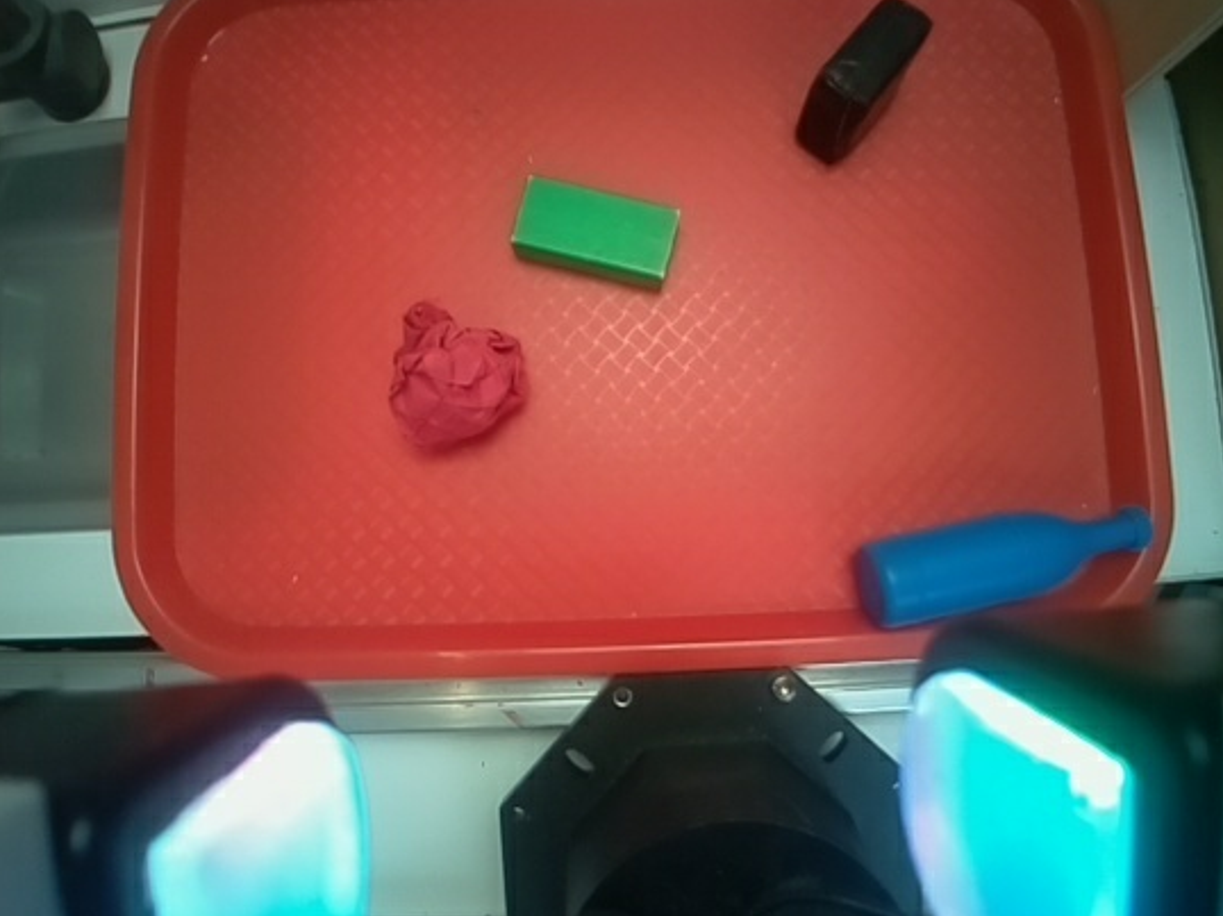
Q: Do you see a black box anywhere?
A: Yes.
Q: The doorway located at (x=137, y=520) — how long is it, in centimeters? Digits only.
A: No doorway in this image.
